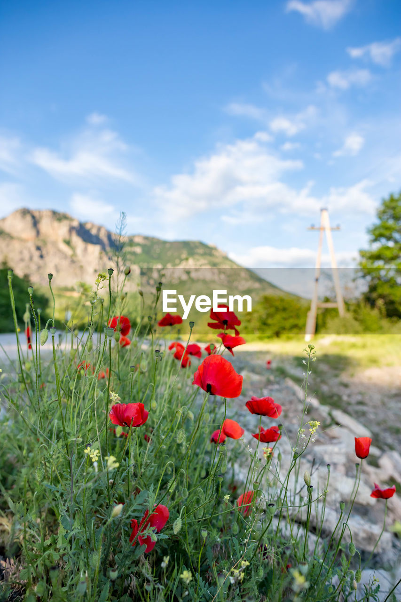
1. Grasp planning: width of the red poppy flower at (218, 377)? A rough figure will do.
Close to 7 centimetres.
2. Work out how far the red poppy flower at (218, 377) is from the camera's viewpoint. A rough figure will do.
It's about 57 centimetres away.
